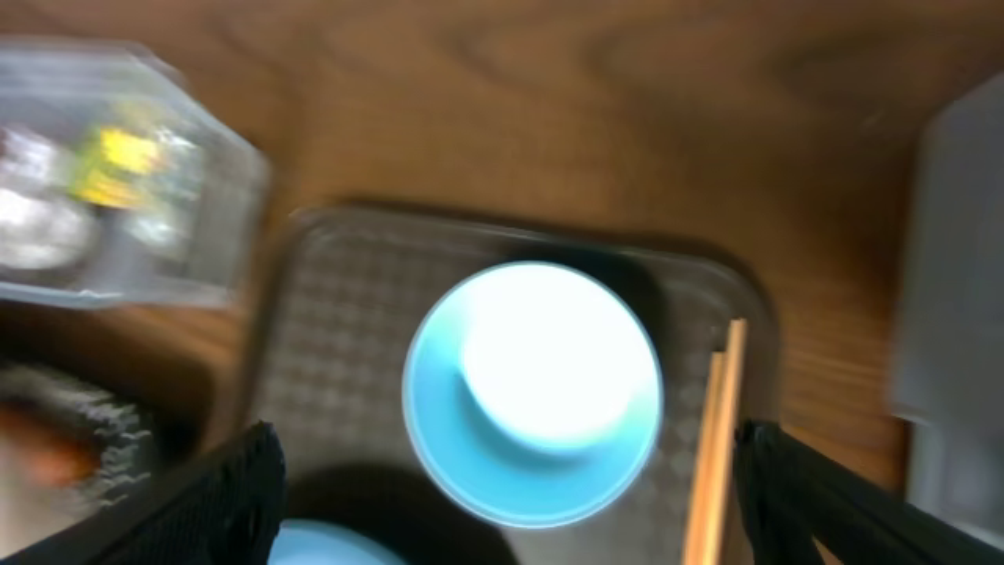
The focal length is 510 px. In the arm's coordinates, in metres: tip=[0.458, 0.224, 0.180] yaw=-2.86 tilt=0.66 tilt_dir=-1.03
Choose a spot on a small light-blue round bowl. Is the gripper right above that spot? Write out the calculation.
Small light-blue round bowl: pixel (534, 394)
Spot straight below the gripper: (566, 416)
Gap right in the picture ~ -0.018 m
Gap up in the picture ~ 0.011 m
Picture right, in the arm's axes = (cos(yaw), sin(yaw)) = (cos(-2.86), sin(-2.86)) = (-0.961, -0.278)
Picture up, in the arm's axes = (-sin(yaw), cos(yaw)) = (0.278, -0.961)
Move = gap right * picture right + gap up * picture up = -0.018 * (-0.961, -0.278) + 0.011 * (0.278, -0.961) = (0.020, -0.006) m
New position = tip + move = (0.458, 0.224) + (0.020, -0.006) = (0.478, 0.218) m
Distance to move = sqrt(0.020**2 + (-0.006)**2) = 0.021 m
Lined up (within 0.02 m)? 0.021 >= 0.02, so no
